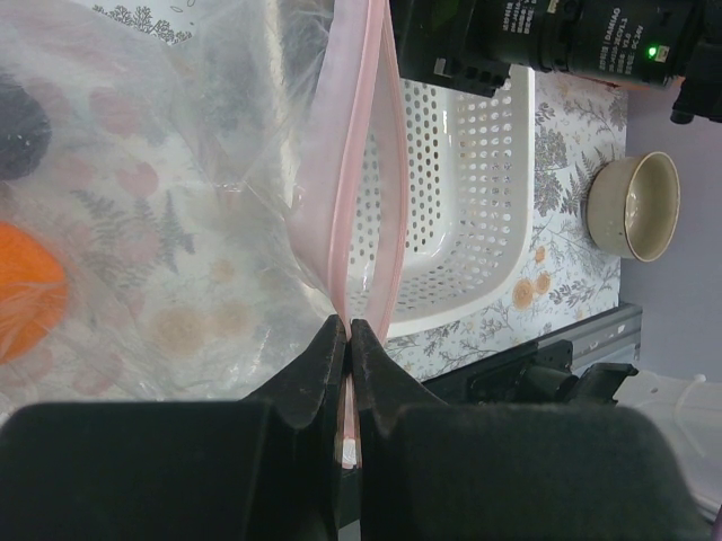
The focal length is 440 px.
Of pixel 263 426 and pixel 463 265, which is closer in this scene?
pixel 263 426

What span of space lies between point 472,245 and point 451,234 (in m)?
0.024

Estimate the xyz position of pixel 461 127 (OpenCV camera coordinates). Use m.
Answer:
(0.108, -0.145, 0.434)

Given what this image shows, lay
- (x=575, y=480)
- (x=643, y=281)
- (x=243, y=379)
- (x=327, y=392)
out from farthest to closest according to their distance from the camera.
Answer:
(x=643, y=281)
(x=243, y=379)
(x=327, y=392)
(x=575, y=480)

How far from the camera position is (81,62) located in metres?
0.280

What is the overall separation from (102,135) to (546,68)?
28.2 centimetres

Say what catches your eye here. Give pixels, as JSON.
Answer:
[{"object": "clear zip-top bag", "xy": [169, 213]}]

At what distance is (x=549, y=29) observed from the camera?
23.7 centimetres

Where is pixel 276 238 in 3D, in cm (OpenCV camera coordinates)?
(-6.2, -3.0, 36.5)

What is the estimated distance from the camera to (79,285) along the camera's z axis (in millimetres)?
295

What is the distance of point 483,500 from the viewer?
0.097 feet

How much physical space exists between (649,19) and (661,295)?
60.2 cm

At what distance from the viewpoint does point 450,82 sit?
27.9cm

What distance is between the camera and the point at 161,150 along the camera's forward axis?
0.311 m

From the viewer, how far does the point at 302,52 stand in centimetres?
33.7

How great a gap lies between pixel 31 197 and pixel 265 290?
0.171 metres

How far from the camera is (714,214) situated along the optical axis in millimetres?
600

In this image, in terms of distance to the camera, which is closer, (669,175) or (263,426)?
(263,426)
